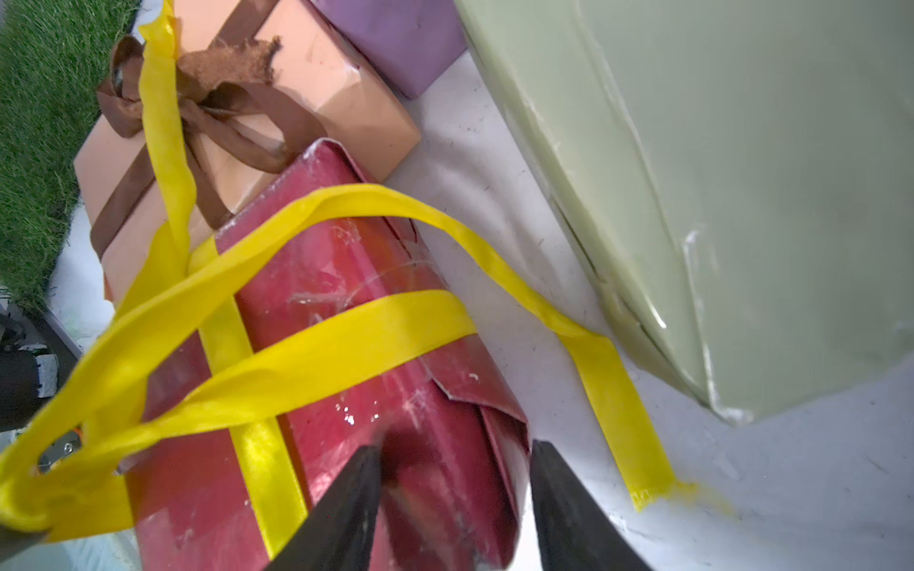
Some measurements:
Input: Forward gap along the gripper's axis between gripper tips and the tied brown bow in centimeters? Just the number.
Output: 9.0
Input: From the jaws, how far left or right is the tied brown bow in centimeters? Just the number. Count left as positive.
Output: 9.6
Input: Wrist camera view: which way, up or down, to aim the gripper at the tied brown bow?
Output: up
